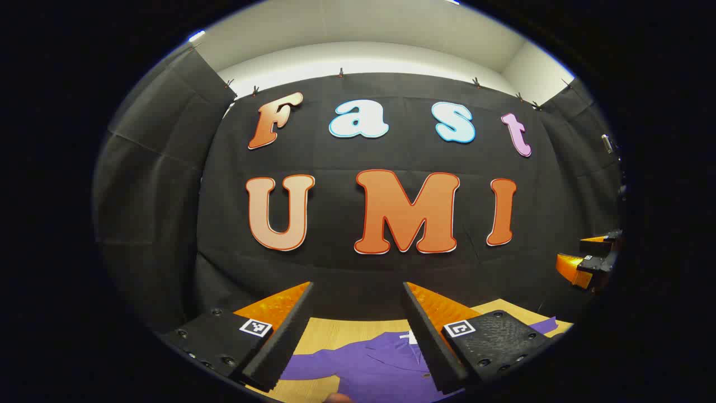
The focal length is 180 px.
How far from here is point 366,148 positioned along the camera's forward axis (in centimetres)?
65.2

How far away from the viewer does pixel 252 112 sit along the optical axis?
759 mm

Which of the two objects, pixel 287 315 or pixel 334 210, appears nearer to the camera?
pixel 287 315

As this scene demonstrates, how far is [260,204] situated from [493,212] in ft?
3.161

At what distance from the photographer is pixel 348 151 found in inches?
25.83

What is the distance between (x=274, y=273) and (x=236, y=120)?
0.964 metres

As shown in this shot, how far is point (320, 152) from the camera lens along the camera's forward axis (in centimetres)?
66.9

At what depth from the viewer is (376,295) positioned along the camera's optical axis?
0.624m

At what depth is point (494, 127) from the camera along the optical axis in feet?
2.027

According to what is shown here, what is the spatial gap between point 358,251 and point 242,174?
0.654 m

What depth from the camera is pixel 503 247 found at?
0.565 meters

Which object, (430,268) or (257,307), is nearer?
(257,307)

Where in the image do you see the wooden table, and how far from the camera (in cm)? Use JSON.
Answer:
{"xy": [330, 333], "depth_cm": 54.1}

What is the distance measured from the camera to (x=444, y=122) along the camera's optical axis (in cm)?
63.7

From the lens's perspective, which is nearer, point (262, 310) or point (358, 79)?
point (262, 310)

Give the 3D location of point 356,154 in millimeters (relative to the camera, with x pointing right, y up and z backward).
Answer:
(-6, 220, -652)

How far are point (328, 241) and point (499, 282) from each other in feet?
2.665

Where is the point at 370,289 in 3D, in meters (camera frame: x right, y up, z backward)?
(0.051, -0.368, -0.624)

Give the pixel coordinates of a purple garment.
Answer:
(371, 366)
